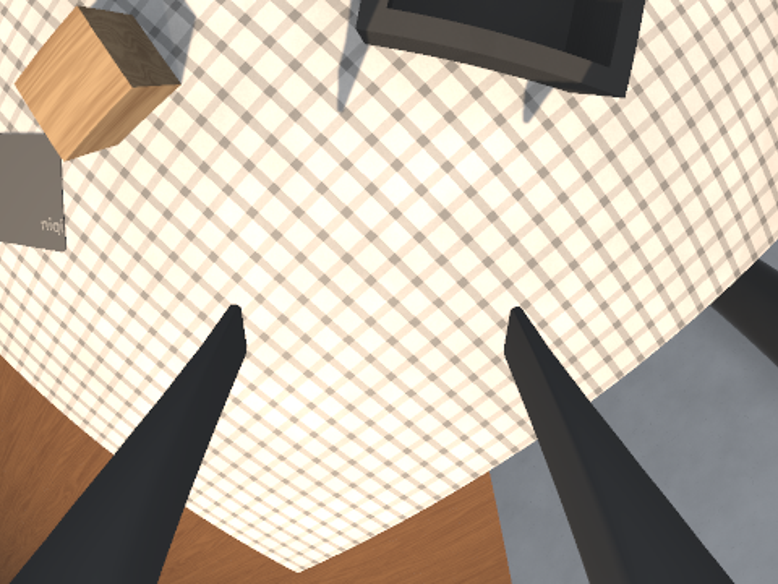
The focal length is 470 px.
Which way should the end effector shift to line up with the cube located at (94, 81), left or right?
left
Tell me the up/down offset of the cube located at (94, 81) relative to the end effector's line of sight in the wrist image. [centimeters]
up 6.1 cm
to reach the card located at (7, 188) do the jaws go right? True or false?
false
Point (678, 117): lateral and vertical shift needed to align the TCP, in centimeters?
right 11.9 cm and up 4.9 cm
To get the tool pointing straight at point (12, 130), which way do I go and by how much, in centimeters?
left 16.4 cm and up 5.0 cm
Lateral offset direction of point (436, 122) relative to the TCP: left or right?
right
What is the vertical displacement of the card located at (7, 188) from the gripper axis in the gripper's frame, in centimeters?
up 2.3 cm
